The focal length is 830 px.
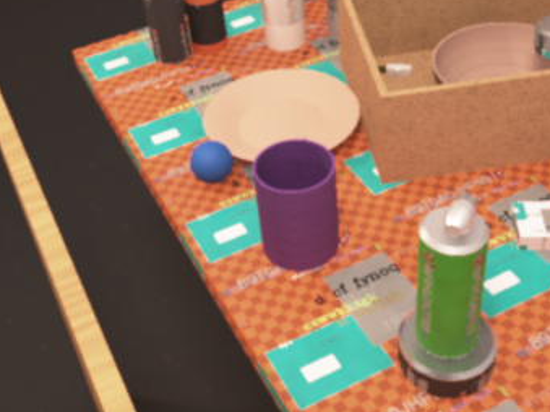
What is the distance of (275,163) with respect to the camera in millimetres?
846

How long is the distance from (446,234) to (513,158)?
34.2 cm

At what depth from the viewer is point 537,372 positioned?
2.434ft

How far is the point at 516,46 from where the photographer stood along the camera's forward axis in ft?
3.447

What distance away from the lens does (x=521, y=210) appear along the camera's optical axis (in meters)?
0.860

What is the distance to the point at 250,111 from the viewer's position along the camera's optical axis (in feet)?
3.454

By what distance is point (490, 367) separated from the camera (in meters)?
0.719

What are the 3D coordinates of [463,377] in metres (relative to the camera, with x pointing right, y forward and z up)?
(0.157, 0.706, -0.142)

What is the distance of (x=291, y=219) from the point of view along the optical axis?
2.629 feet

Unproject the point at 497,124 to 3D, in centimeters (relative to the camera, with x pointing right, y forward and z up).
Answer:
(24.1, 89.8, 8.9)

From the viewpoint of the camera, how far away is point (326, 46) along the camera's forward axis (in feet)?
3.798

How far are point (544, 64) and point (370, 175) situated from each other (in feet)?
0.926

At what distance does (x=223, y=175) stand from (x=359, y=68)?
0.206 meters
